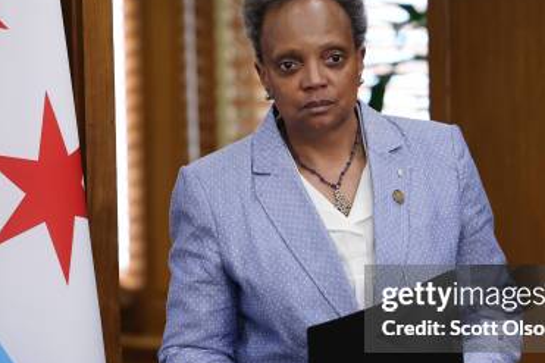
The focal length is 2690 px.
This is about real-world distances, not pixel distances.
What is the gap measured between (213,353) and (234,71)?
16.9ft

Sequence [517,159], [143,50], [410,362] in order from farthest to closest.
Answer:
1. [143,50]
2. [517,159]
3. [410,362]

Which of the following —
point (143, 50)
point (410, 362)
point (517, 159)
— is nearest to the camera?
point (410, 362)

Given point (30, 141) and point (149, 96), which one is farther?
point (149, 96)

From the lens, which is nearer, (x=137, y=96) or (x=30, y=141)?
(x=30, y=141)

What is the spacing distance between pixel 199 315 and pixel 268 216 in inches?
8.3

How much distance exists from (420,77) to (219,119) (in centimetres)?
126

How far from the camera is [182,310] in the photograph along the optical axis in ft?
14.8

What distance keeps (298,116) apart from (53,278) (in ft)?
1.64

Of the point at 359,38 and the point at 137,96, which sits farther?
the point at 137,96

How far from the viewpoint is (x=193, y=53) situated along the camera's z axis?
31.7ft

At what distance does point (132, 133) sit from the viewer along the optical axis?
980 centimetres

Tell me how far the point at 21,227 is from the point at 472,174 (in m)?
0.81

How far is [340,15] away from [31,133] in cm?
56

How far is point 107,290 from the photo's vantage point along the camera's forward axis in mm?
5378

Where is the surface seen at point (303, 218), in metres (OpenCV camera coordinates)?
(0.05, 0.06, 4.51)

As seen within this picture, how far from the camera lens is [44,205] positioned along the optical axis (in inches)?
180

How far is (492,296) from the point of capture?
465 centimetres

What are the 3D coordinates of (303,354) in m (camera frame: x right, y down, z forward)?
(0.05, 0.29, 4.42)

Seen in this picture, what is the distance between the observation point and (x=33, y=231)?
14.9 feet

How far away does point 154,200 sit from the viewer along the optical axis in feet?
32.2

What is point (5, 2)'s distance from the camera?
15.1 ft

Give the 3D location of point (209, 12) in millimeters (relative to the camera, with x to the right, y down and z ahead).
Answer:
(-225, -602, 9586)
